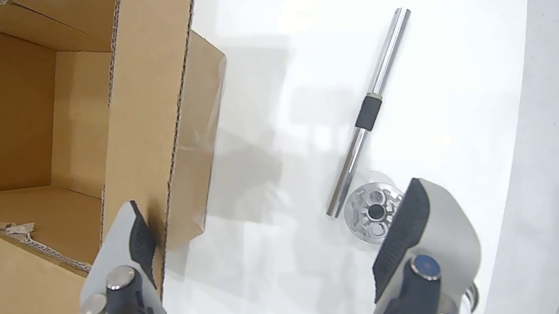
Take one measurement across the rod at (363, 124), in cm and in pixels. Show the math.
Actual span ≈ 23.5 cm
Endpoints: (333, 217), (402, 9)
Apparent span = √((402 - 333)² + (217 - 9)²) = 219 px
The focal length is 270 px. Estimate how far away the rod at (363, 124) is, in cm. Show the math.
Depth = focal length × actual span / apparent span = 270 × 23.5 / 219 = 29.0 cm
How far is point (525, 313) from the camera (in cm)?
77.3
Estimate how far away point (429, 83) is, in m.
0.277
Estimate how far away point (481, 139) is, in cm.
26.9
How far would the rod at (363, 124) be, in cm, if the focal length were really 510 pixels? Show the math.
Depth = focal length × actual span / apparent span = 510 × 23.5 / 219 = 54.7 cm
